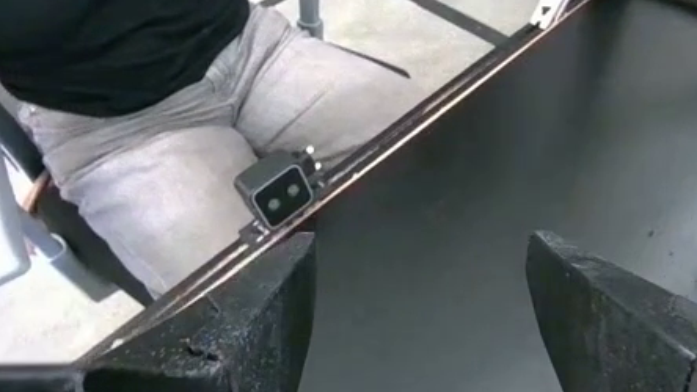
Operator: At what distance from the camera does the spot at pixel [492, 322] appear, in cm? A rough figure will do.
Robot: about 33 cm
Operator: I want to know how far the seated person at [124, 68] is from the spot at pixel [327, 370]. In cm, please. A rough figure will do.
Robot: about 49 cm
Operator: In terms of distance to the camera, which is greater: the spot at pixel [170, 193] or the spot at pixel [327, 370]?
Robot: the spot at pixel [170, 193]
